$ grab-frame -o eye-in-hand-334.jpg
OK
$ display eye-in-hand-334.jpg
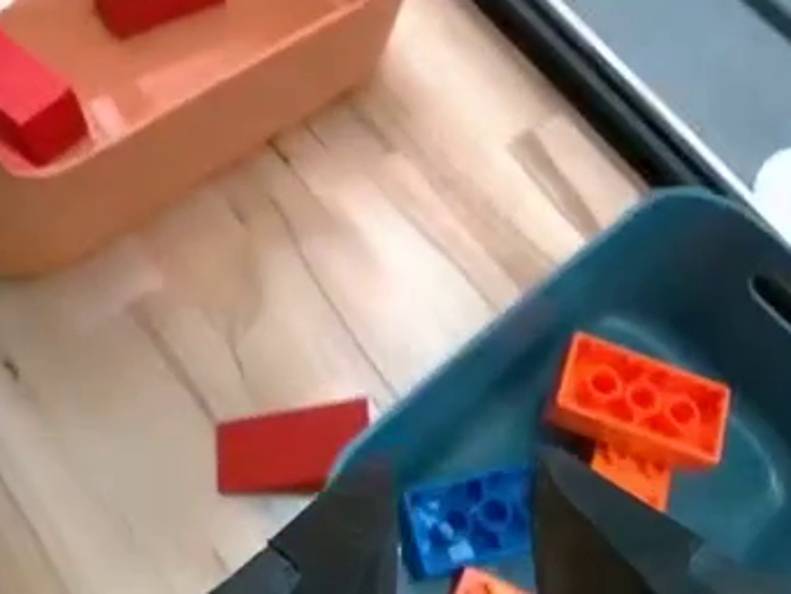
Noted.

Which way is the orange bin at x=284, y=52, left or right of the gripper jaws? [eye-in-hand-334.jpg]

left

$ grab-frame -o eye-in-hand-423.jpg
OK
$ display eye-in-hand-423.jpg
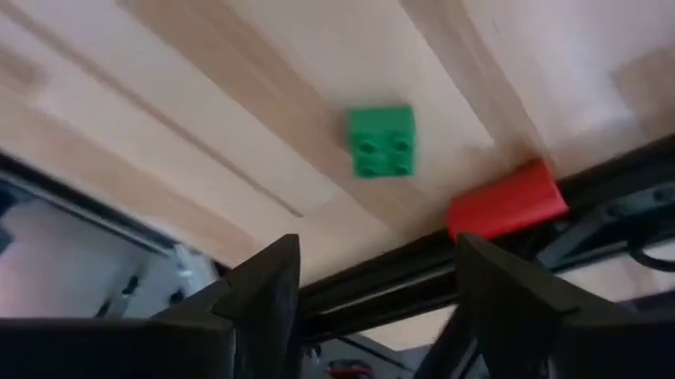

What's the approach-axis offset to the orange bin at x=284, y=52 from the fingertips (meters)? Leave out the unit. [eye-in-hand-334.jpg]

0.222

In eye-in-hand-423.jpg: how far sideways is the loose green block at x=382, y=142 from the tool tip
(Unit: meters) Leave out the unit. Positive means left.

-0.010

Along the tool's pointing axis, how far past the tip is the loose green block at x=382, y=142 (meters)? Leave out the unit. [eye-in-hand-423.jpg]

0.075

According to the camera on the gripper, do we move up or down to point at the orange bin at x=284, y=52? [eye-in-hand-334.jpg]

up

